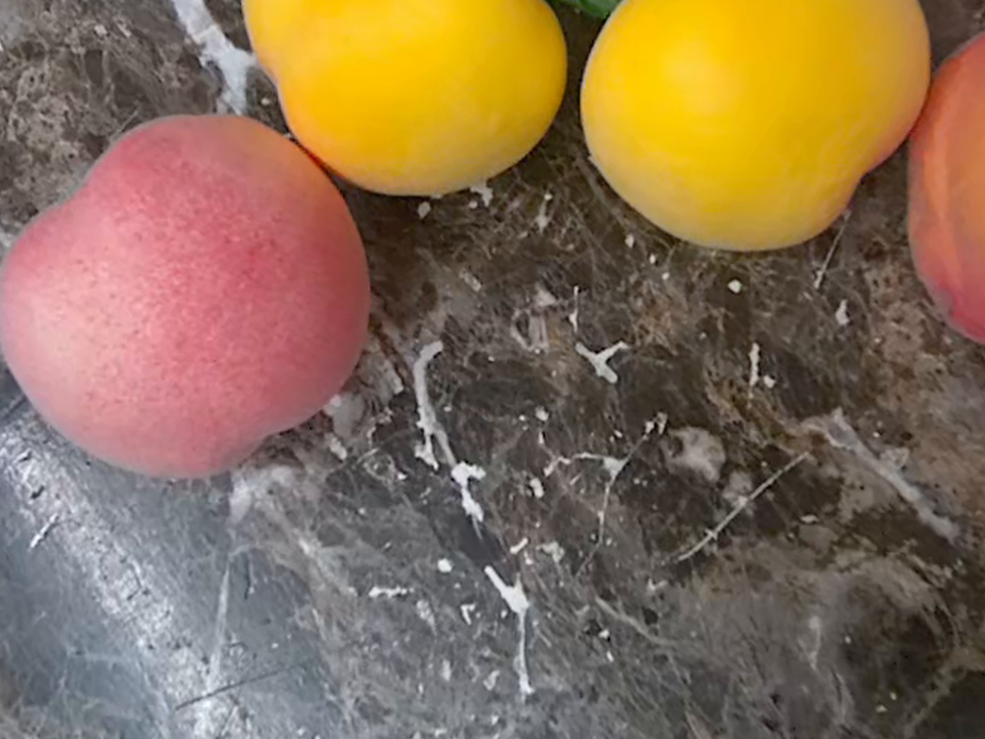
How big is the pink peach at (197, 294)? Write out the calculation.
True span ~ 8.0 cm
Edge pixels: (57, 429), (323, 173)
Span in the image = sqrt((323 - 57)**2 + (429 - 173)**2) = 369 px
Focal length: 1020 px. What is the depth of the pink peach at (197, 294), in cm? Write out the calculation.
Distance from the camera = focal length * true span / span in the image = 1020 * 8.0 / 369 = 22.1 cm
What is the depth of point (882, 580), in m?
0.264
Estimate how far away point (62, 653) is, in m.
0.273
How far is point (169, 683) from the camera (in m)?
0.269
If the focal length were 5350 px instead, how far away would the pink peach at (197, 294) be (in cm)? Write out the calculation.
Distance from the camera = focal length * true span / span in the image = 5350 * 8.0 / 369 = 116.0 cm
